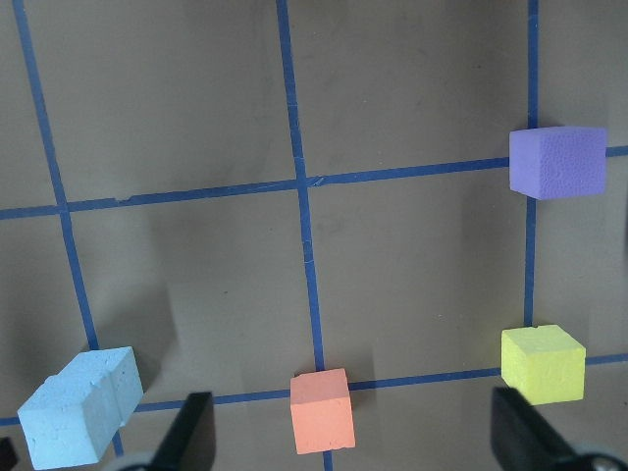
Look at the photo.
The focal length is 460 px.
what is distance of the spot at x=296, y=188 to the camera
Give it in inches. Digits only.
18.4
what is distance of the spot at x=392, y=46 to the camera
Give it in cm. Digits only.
43.7
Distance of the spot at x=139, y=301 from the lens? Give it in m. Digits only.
0.494
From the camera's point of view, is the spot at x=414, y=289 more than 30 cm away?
Yes.
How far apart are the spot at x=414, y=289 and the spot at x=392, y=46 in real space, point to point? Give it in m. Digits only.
0.251
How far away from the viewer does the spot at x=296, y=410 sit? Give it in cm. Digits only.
46.3
